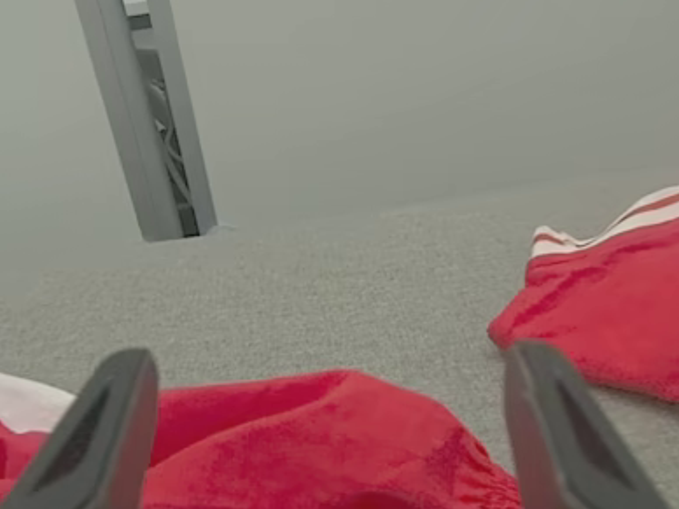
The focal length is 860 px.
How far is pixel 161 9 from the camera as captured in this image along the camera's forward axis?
69.2 cm

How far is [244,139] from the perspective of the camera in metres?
0.75

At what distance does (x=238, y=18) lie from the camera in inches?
27.45

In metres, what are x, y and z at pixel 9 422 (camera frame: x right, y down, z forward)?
(-0.108, 0.055, 0.280)

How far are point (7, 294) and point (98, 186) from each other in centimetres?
33.9

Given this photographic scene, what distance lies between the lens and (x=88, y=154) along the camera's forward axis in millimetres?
741

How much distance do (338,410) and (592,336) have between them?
0.432 ft

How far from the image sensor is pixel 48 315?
0.40 meters

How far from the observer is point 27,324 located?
0.39 metres

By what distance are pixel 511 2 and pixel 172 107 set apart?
29.7 cm

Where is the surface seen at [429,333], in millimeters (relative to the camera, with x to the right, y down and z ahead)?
(35, 31, 339)

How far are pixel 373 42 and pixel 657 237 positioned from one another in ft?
1.37

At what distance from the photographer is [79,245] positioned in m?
0.78

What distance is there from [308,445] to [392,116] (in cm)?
57.0

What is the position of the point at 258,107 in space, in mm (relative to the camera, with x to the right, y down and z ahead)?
(-71, -126, 735)

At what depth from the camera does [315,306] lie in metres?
0.37

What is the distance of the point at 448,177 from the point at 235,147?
0.19 metres

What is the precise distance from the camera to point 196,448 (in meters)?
0.20
